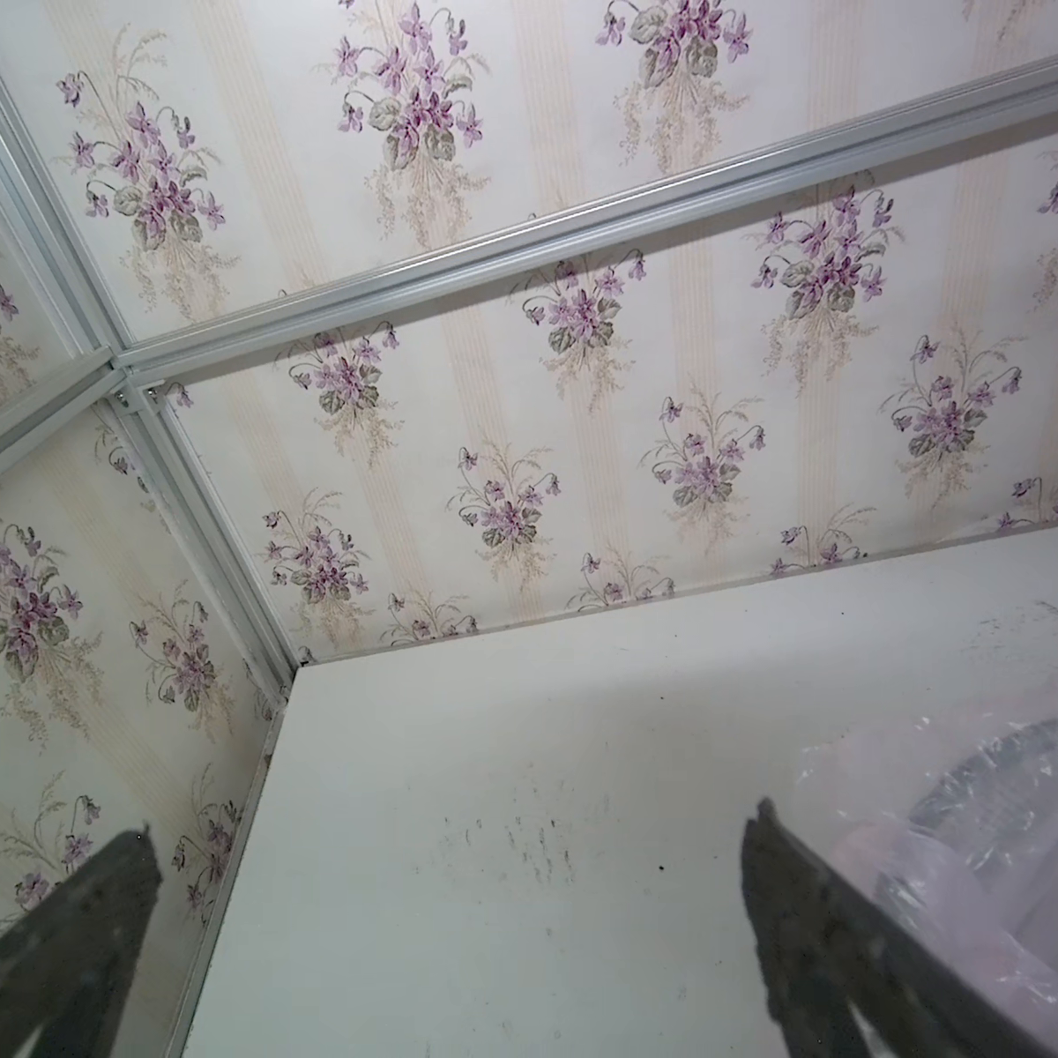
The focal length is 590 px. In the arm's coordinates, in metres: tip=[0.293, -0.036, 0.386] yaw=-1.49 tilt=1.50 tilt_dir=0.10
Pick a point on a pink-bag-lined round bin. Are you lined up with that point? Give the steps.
Pink-bag-lined round bin: pixel (1045, 734)
Going straight down, the gripper lands: below the image
Error right in the image ~ 0.166 m
Error up in the image ~ 0.073 m
Image right, in the arm's axes = (cos(yaw), sin(yaw)) = (cos(-1.49), sin(-1.49)) = (0.081, -0.997)
Image up, in the arm's axes = (-sin(yaw), cos(yaw)) = (0.997, 0.081)
Move = error right * image right + error up * image up = 0.166 * (0.081, -0.997) + 0.073 * (0.997, 0.081) = (0.086, -0.160) m
Goal = tip + move = (0.293, -0.036) + (0.086, -0.160) = (0.379, -0.196) m
Length of the move = sqrt(0.086**2 + (-0.160)**2) = 0.182 m
Lined up (within 0.02 m)? 0.182 >= 0.02, so no
